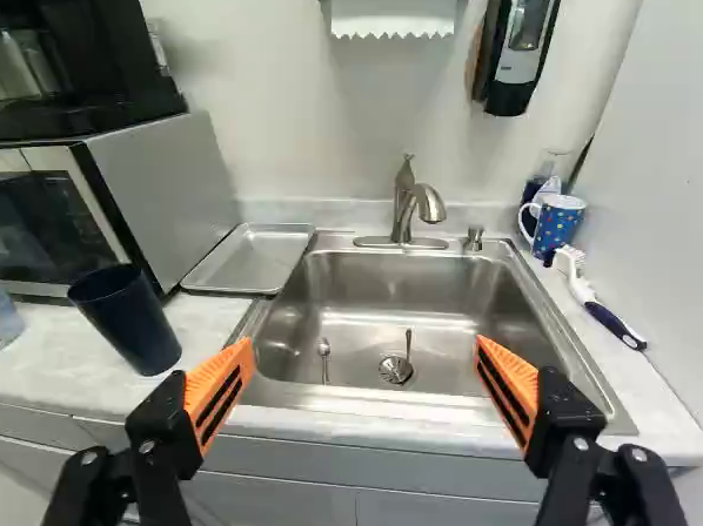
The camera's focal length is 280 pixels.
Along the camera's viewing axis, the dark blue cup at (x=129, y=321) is 15.5 inches out.
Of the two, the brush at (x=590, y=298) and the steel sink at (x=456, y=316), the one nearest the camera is the brush.
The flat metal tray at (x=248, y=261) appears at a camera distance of 29.1 inches.
